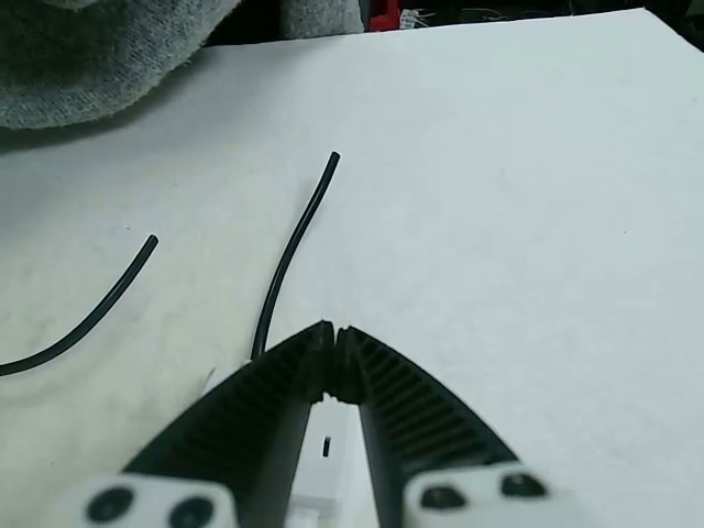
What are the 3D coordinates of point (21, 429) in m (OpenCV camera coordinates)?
(-0.124, 0.066, 0.191)

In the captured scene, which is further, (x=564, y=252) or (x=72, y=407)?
(x=564, y=252)

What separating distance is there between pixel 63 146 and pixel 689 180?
1.175 feet

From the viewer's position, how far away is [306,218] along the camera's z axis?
0.826ft

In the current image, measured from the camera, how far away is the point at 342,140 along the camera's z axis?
297 millimetres

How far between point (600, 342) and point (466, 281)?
63 millimetres

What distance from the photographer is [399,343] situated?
0.218 meters

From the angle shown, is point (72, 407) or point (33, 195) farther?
point (33, 195)

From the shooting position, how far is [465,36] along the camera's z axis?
371 mm

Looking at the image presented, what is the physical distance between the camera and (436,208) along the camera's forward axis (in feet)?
0.877

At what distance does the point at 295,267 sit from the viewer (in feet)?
0.790

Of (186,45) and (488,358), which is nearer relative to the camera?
(488,358)

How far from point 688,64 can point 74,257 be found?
0.418 metres

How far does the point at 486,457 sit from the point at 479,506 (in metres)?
0.013

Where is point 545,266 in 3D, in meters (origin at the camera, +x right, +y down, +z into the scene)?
(0.098, 0.005, 0.246)

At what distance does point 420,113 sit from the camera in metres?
0.315

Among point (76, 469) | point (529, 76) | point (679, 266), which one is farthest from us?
point (529, 76)

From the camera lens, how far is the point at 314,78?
0.333m

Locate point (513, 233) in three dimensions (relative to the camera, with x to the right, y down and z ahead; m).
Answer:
(0.086, -0.012, 0.259)

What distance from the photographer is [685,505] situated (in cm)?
18.2

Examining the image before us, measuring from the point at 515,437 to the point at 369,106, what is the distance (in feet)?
0.696

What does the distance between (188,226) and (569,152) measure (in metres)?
0.221

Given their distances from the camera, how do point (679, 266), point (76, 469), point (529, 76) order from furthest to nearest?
point (529, 76)
point (679, 266)
point (76, 469)
